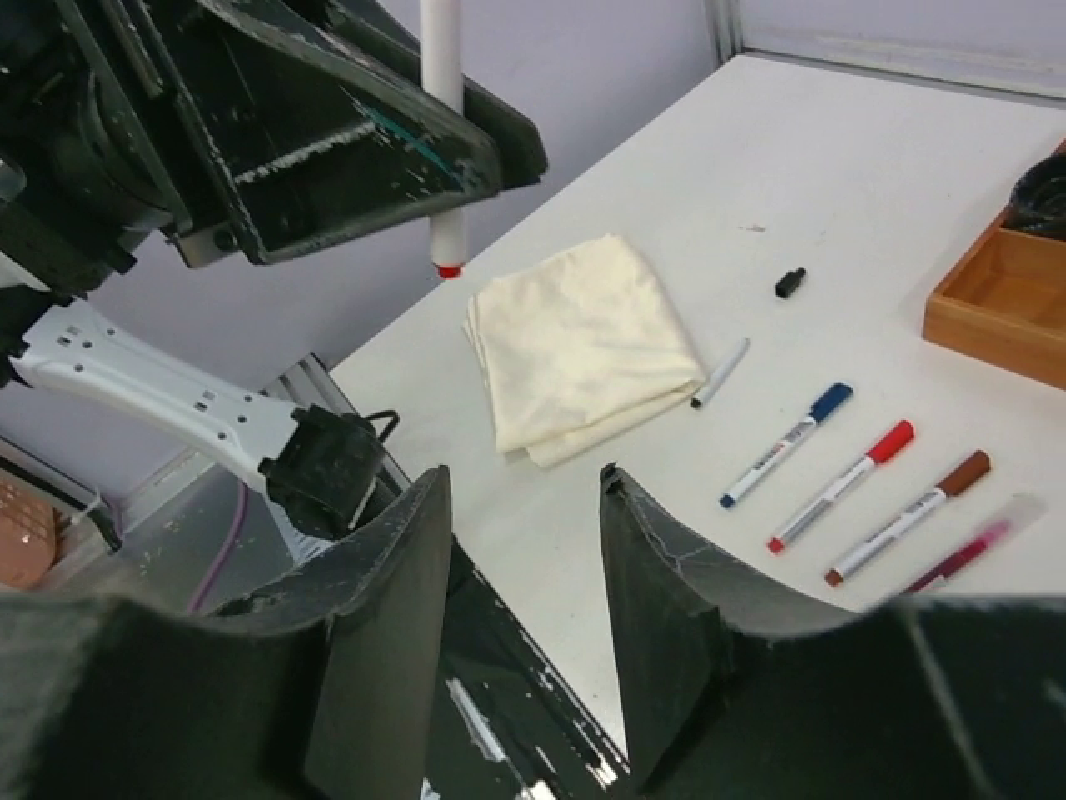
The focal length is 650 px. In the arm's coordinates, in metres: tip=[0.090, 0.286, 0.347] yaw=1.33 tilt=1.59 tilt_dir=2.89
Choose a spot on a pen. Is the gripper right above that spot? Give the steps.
Pen: at (838, 392)
Where the gripper would land: (730, 765)
Offset right in the image ≈ 0.133 m
Offset up in the image ≈ 0.249 m
Image right, in the arm's axes = (cos(yaw), sin(yaw)) = (cos(1.33), sin(1.33)) = (0.238, 0.971)
Image up, in the arm's axes = (-sin(yaw), cos(yaw)) = (-0.971, 0.238)
Move = offset right × image right + offset up × image up = 0.133 × (0.238, 0.971) + 0.249 × (-0.971, 0.238) = (-0.210, 0.188) m
New position = tip + move = (0.090, 0.286) + (-0.210, 0.188) = (-0.120, 0.474) m
Distance to move = √((-0.210)² + 0.188²) = 0.282 m
Lined up (within 0.02 m)? 0.282 ≥ 0.02, so no
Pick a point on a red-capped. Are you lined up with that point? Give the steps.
Red-capped: at (901, 434)
Where the gripper would land: (730, 765)
Offset right in the image ≈ 0.163 m
Offset up in the image ≈ 0.200 m
Image right, in the arm's axes = (cos(yaw), sin(yaw)) = (cos(1.33), sin(1.33)) = (0.238, 0.971)
Image up, in the arm's axes = (-sin(yaw), cos(yaw)) = (-0.971, 0.238)
Move = offset right × image right + offset up × image up = 0.163 × (0.238, 0.971) + 0.200 × (-0.971, 0.238) = (-0.155, 0.206) m
New position = tip + move = (0.090, 0.286) + (-0.155, 0.206) = (-0.065, 0.492) m
Distance to move = √((-0.155)² + 0.206²) = 0.258 m
Lined up (within 0.02 m)? 0.258 ≥ 0.02, so no
